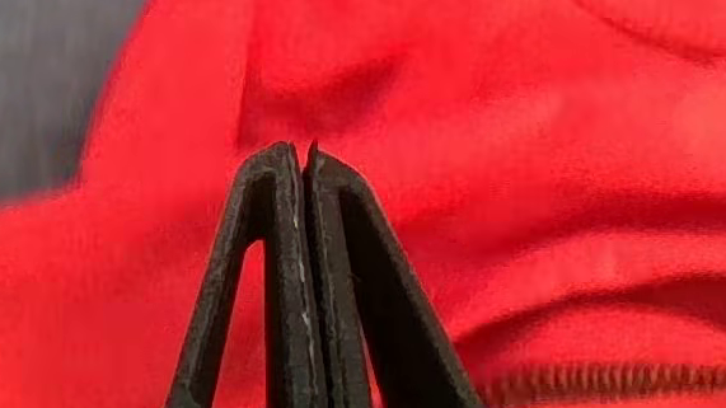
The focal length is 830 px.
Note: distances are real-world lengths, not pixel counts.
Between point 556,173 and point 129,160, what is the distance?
8.2 centimetres

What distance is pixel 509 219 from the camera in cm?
16.6

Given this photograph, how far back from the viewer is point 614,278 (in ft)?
0.559

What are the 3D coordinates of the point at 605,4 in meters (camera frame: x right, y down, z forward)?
(0.048, -0.041, 0.178)

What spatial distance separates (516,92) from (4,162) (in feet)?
0.326

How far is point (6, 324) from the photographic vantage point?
0.131 m

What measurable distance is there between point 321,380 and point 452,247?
0.249ft

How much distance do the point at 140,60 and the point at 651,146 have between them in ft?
0.328

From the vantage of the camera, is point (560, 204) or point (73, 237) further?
point (560, 204)

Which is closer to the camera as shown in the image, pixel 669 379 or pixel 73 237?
pixel 73 237

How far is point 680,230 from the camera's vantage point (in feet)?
0.587

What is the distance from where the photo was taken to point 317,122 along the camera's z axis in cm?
15.7

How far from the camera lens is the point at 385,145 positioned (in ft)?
0.503

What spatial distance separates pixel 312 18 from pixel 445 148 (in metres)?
0.035

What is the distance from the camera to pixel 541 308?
0.166 m

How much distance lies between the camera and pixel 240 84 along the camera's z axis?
14.8 centimetres

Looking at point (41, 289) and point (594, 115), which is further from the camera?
point (594, 115)

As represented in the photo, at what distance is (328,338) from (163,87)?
0.229ft

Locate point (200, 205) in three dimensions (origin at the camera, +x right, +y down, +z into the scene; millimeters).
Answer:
(-28, 0, 140)

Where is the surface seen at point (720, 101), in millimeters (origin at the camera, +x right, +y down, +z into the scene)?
(70, -21, 180)

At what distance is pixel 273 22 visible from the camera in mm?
154
